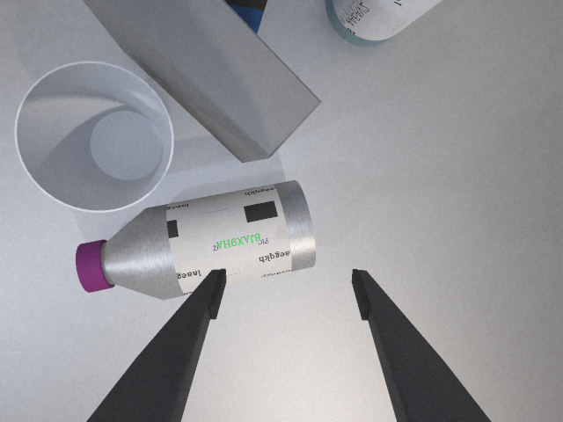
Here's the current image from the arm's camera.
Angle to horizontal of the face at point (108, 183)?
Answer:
78°
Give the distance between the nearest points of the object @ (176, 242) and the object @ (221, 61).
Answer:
1.7 cm
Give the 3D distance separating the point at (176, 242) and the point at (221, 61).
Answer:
11.8 cm
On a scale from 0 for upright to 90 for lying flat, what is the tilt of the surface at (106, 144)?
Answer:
90°
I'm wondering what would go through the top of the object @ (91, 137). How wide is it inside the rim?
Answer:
7.1 cm
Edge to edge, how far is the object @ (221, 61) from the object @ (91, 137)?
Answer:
0.7 cm
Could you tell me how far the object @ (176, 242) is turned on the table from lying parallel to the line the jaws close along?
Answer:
10°
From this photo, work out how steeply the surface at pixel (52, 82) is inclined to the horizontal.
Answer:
81°
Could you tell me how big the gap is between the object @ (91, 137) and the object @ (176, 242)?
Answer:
1.2 cm
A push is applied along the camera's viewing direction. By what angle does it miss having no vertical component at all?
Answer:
79°
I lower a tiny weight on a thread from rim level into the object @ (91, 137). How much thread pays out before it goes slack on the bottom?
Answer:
6.5 cm
